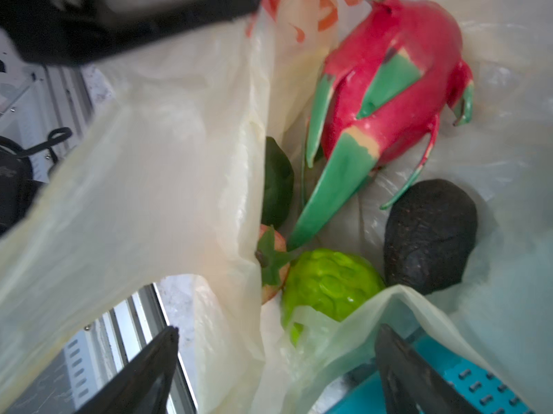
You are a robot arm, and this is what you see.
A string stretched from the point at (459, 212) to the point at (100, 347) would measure 38.0 cm.
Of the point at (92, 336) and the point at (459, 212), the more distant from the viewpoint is the point at (92, 336).
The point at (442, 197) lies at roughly 15.8 cm from the camera.
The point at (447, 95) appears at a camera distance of 15.4 cm.
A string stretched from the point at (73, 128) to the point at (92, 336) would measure 28.6 cm.
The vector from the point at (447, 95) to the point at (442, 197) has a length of 6.4 cm.
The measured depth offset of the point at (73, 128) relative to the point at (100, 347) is 8.3 cm.
